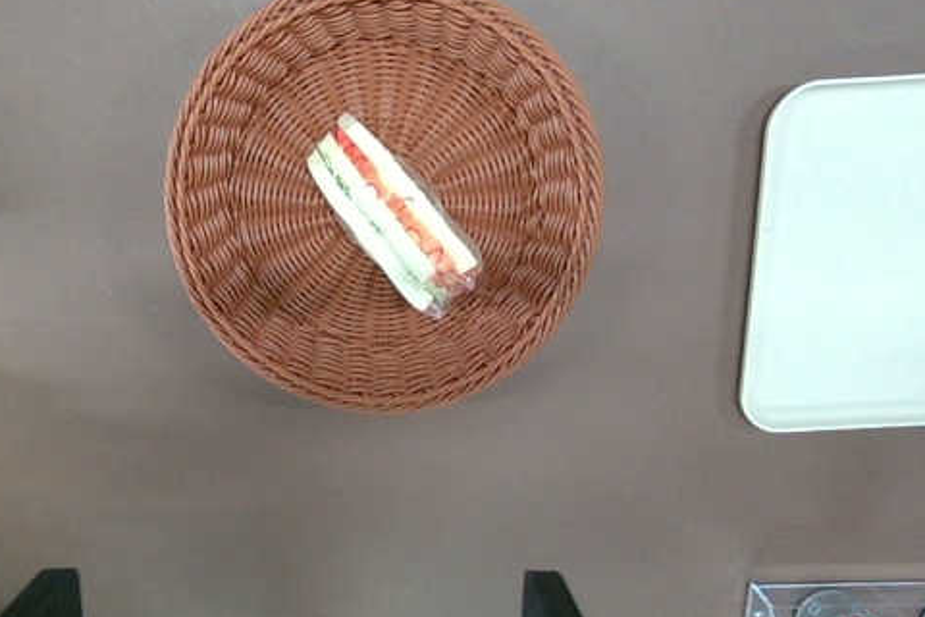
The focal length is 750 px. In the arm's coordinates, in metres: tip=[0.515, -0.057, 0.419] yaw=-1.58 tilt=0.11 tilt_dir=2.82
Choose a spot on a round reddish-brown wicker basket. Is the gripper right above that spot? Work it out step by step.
Round reddish-brown wicker basket: at (249, 286)
Spot straight below the gripper: (362, 264)
Error right in the picture: about -0.084 m
Error up in the picture: about -0.015 m
Picture right, in the arm's axes = (cos(yaw), sin(yaw)) = (cos(-1.58), sin(-1.58)) = (-0.009, -1.000)
Picture up, in the arm's axes = (-sin(yaw), cos(yaw)) = (1.000, -0.009)
Move = error right * picture right + error up * picture up = -0.084 * (-0.009, -1.000) + (-0.015) * (1.000, -0.009) = (-0.014, 0.084) m
Target = tip + move = (0.515, -0.057) + (-0.014, 0.084) = (0.501, 0.027) m
Distance to move = sqrt((-0.014)^2 + 0.084^2) = 0.085 m
Lined up (within 0.02 m)? 0.085 >= 0.02, so no
